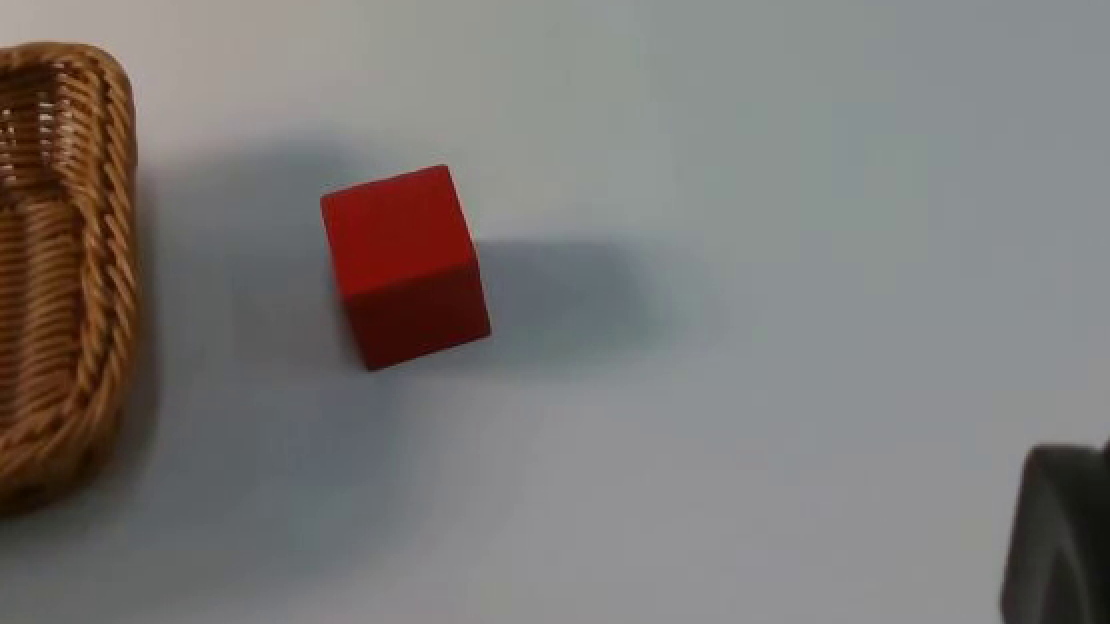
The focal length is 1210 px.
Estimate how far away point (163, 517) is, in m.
0.427
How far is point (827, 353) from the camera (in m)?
0.461
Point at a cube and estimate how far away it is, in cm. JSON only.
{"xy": [405, 263], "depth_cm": 43.2}
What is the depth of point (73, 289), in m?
0.471
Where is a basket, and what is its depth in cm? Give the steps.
Pixel: (61, 267)
Edges: (69, 489), (70, 45)
Size in pixels = sqrt((70 - 69)^2 + (489 - 45)^2) = 444 px
Physical size: about 17.5 cm
Distance from the camera = focal length * physical size / size in pixels = 1210 * 17.5 / 444 = 47.7 cm
